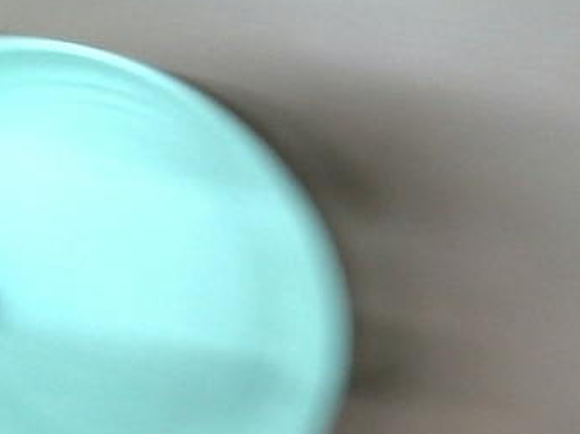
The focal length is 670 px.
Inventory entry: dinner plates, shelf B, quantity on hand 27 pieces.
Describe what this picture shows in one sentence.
A blurry close-up shows part of a round, mint-green dish like a plate, resting on a plain brownish-grey surface.
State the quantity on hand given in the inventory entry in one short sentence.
The quantity on hand is 27 pieces.
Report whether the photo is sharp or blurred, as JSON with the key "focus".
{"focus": "blurred"}
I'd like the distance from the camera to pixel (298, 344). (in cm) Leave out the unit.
24.1
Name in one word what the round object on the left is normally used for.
Serving
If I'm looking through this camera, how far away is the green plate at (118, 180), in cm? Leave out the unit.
24.8
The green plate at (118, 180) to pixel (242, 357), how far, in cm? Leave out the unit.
8.2
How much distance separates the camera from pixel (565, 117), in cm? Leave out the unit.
22.7
